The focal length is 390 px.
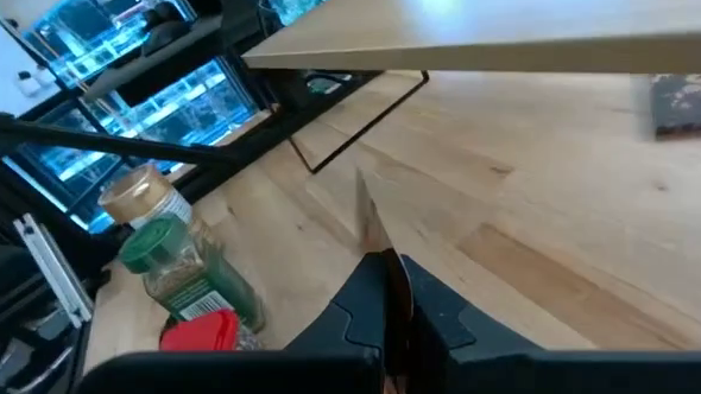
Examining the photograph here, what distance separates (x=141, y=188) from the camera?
0.341 m

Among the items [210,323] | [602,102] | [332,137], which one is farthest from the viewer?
[332,137]

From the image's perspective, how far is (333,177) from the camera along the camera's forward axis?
1.409 feet

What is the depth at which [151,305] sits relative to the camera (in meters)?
0.392

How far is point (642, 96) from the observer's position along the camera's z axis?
30.3 centimetres

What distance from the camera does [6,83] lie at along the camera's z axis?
236.2cm

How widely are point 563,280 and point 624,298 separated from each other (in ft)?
0.098

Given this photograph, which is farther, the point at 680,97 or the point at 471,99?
the point at 471,99

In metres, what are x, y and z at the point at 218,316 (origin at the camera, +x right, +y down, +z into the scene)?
(-0.069, 0.062, 0.197)

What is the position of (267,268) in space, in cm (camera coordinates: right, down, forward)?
(-7.6, 6.6, 35.2)

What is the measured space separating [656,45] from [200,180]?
53.8 cm

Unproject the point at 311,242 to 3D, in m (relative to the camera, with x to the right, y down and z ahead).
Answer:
(-0.036, 0.042, 0.353)

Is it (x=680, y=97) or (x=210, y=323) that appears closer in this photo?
(x=210, y=323)

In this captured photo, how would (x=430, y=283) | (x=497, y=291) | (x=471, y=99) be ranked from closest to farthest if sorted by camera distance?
1. (x=430, y=283)
2. (x=497, y=291)
3. (x=471, y=99)

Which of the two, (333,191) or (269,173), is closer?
(333,191)

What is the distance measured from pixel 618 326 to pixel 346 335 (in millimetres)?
190

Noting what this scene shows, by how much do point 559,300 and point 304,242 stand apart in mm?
218

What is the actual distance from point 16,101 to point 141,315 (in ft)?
9.387

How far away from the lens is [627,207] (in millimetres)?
236

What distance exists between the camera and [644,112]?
28.8 centimetres

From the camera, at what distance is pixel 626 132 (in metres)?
0.282

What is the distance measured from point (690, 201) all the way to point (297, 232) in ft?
0.976

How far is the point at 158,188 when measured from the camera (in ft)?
1.160
